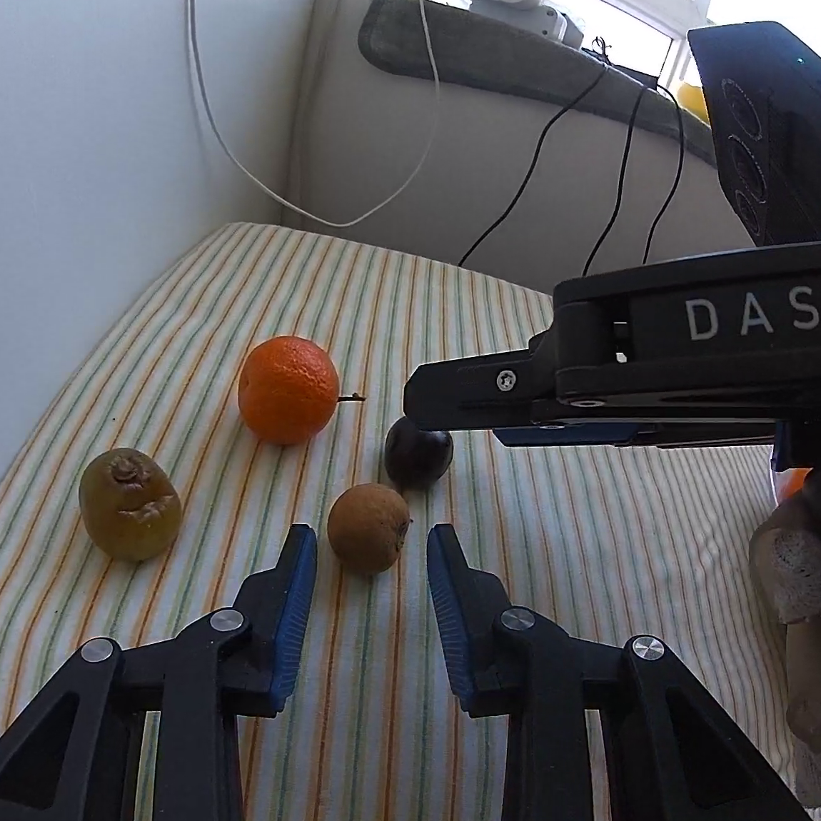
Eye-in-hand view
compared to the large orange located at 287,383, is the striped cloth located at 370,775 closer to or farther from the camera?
Closer.
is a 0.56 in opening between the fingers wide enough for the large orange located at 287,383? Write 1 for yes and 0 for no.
0
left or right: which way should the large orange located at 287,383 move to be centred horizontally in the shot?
Right.
